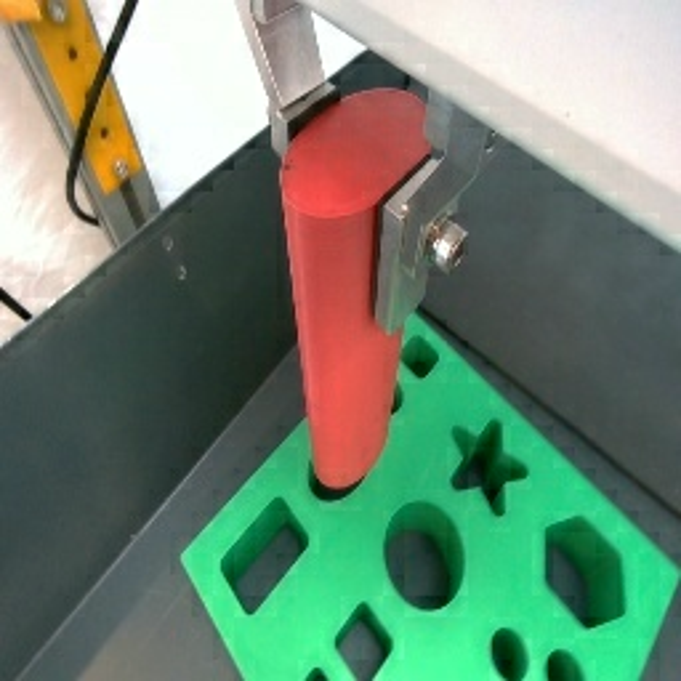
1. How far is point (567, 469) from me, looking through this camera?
29.3 centimeters
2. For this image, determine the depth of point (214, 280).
32.2 centimeters
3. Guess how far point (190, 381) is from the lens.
32.9 centimeters
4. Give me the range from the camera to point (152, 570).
31.5 centimeters
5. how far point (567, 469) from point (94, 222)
38.8 centimeters
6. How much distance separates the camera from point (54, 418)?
26.0 centimeters
